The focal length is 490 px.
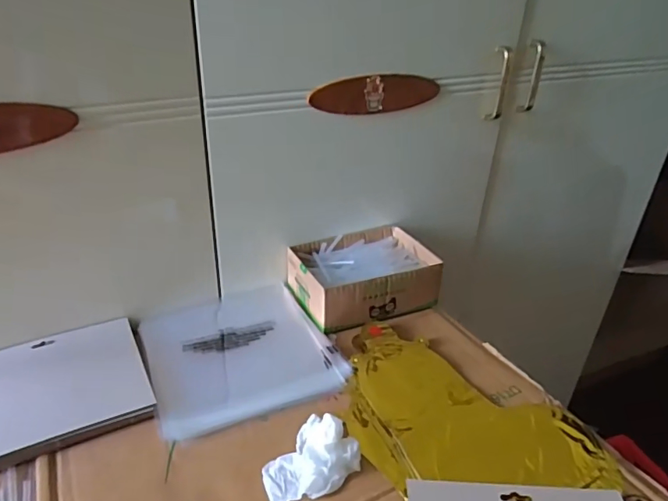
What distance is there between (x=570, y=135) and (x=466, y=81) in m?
0.659

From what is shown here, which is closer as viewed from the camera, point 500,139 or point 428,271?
point 428,271

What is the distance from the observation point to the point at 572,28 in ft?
3.855

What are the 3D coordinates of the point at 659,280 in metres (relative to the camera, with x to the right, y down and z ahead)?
(0.840, 0.078, 1.313)

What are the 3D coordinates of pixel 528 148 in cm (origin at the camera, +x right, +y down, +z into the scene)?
(53.8, -28.2, 139.3)

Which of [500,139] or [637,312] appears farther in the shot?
[637,312]

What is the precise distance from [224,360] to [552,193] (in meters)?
1.119

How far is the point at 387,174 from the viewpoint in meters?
0.798

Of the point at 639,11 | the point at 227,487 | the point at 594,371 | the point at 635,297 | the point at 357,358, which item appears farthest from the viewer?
the point at 594,371

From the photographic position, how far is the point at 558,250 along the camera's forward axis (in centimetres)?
141.6

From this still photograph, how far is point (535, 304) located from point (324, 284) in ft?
3.522

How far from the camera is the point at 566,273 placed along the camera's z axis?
1.416 m

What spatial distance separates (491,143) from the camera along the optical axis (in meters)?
0.806

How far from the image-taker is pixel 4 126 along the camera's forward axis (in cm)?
47.3

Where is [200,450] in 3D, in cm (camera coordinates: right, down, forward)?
(-13.2, 19.9, 48.6)

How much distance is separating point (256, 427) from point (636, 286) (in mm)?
1154

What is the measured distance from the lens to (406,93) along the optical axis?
68.2 cm

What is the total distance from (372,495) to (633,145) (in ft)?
3.512

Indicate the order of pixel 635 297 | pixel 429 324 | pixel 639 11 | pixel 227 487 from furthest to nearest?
pixel 635 297 → pixel 639 11 → pixel 429 324 → pixel 227 487

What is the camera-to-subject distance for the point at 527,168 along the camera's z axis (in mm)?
1419

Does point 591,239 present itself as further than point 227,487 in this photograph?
Yes

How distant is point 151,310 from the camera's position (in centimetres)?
66.8

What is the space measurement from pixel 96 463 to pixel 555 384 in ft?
4.450
